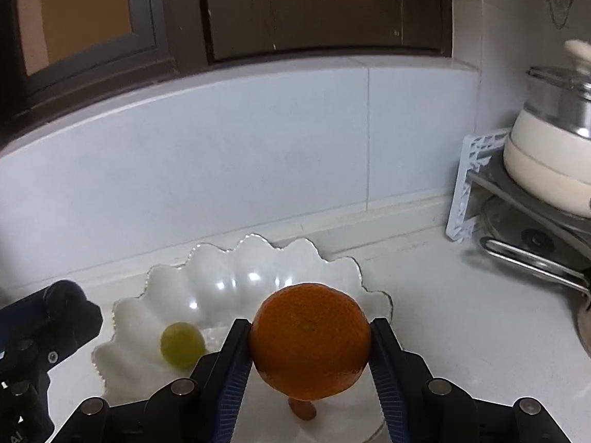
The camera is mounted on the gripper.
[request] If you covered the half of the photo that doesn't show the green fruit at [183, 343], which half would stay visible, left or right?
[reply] Left
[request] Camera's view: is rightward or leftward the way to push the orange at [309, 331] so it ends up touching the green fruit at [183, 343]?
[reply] Leftward
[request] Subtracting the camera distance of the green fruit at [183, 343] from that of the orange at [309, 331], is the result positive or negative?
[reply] Negative
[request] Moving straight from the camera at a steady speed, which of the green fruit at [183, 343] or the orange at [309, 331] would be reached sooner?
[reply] The orange
